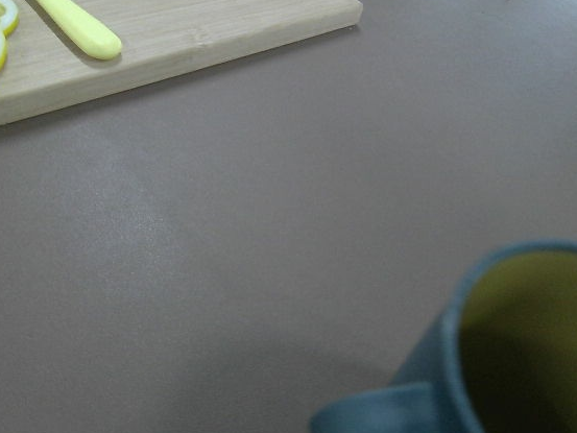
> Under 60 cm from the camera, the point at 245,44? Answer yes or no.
yes
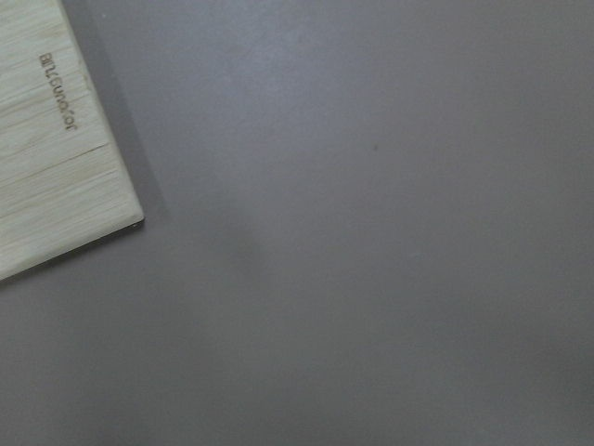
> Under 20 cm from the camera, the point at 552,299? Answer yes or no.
no
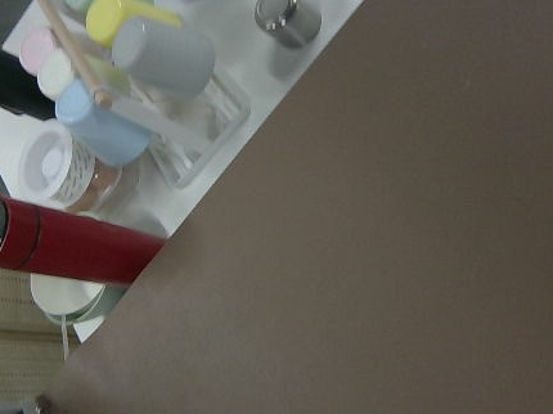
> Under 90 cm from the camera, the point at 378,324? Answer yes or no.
yes
